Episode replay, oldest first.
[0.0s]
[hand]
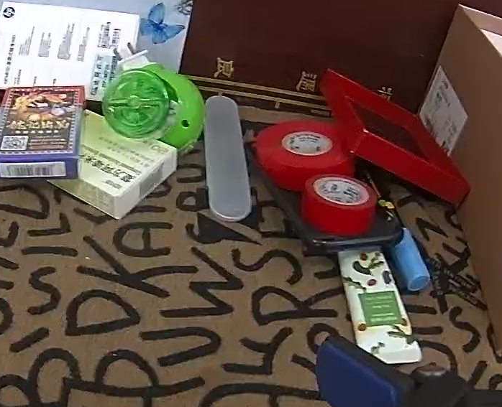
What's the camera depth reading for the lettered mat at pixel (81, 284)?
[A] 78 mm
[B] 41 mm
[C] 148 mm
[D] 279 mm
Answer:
[D] 279 mm
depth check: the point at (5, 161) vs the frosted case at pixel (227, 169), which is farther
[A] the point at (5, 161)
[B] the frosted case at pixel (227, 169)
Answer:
[B] the frosted case at pixel (227, 169)
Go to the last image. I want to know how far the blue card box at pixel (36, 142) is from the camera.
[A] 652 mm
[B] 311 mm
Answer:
[B] 311 mm
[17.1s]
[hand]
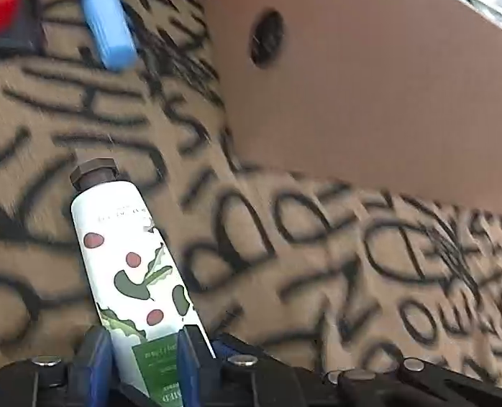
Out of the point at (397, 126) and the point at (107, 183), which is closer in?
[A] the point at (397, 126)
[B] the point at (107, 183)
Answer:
[B] the point at (107, 183)
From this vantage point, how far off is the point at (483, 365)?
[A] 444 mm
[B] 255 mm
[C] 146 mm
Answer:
[B] 255 mm
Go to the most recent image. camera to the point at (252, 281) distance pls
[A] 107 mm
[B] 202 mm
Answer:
[B] 202 mm
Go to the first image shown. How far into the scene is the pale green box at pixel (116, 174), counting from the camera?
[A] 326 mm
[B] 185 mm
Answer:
[A] 326 mm
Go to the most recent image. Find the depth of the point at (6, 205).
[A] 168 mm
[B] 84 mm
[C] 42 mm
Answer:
[A] 168 mm
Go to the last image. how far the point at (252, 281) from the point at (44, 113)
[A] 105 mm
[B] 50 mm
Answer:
[A] 105 mm
